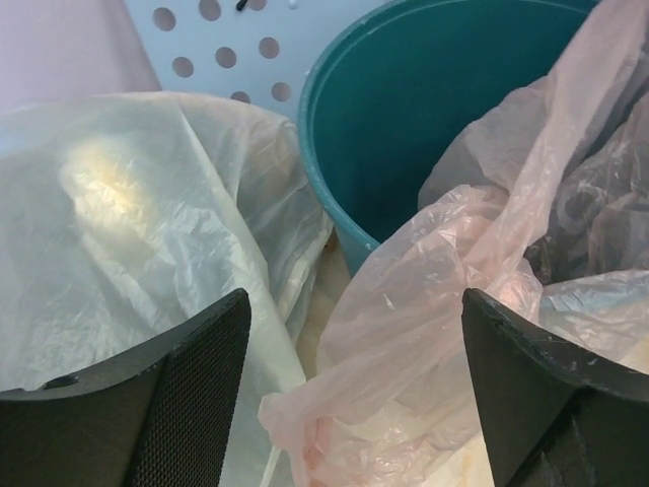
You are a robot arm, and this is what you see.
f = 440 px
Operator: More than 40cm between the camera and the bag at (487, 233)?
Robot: no
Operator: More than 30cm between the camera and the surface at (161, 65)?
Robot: yes
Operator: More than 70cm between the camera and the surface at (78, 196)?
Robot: no
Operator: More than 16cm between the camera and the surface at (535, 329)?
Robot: no
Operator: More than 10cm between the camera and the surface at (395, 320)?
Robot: yes
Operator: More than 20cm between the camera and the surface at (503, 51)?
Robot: yes
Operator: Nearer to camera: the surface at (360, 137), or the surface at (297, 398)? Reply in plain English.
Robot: The surface at (297, 398) is closest.
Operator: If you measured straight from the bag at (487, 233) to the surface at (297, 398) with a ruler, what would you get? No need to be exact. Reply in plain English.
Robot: Roughly 11cm in a straight line.
